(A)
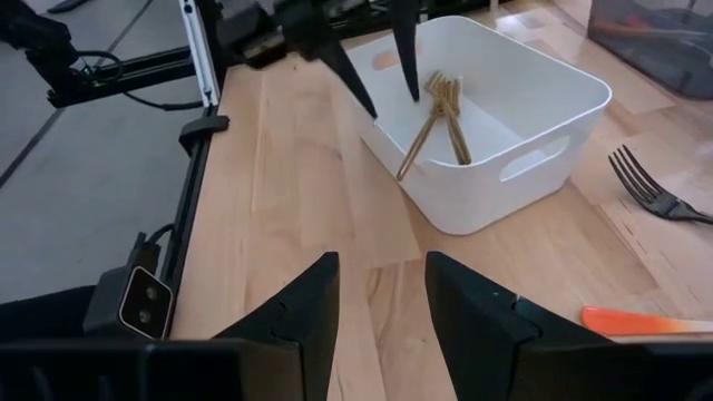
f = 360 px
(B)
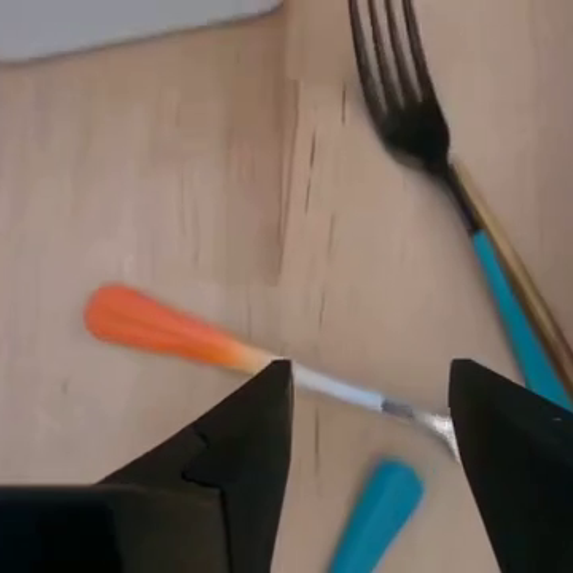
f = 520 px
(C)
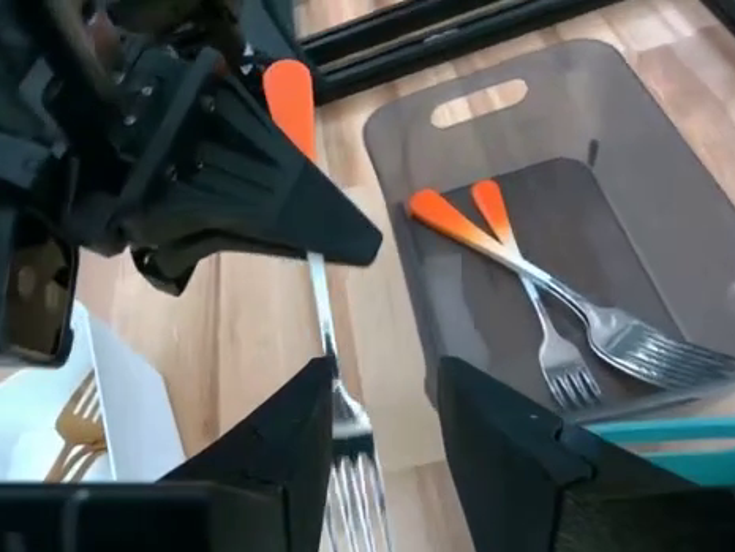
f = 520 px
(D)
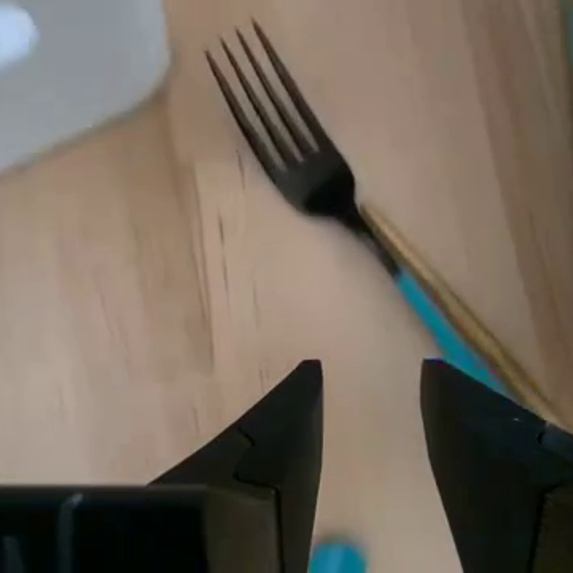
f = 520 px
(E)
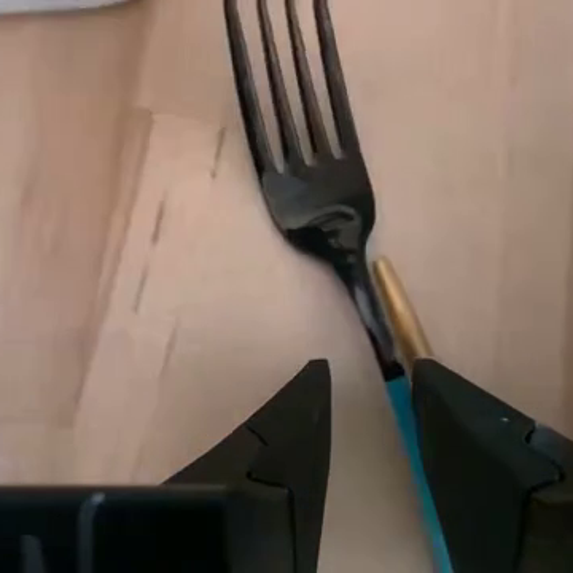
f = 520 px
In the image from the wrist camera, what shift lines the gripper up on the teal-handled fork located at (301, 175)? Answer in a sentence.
The in-plane displacement between the gripper axis and the teal-handled fork located at (301, 175) amounts to 17 millimeters to the left and 38 millimeters up.
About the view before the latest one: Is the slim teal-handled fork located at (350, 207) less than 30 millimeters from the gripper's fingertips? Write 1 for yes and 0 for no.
0
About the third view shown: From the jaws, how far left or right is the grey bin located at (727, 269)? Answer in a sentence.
Compared with the fingertips, the grey bin located at (727, 269) sits off to the side by 193 millimeters to the right.
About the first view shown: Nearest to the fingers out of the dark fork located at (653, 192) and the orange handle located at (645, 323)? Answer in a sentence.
Between the dark fork located at (653, 192) and the orange handle located at (645, 323), my fingertips are closest to the orange handle.
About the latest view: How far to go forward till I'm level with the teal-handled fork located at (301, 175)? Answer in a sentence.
Only counting the approach direction, the teal-handled fork located at (301, 175) is forward of the fingertip plane by 25 millimeters.
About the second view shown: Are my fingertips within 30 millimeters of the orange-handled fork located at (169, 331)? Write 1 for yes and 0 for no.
0
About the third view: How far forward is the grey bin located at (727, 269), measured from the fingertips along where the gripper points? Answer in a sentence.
The forward offset of the grey bin located at (727, 269) from the gripper's fingertips along the gripper's pointing direction is 161 millimeters.
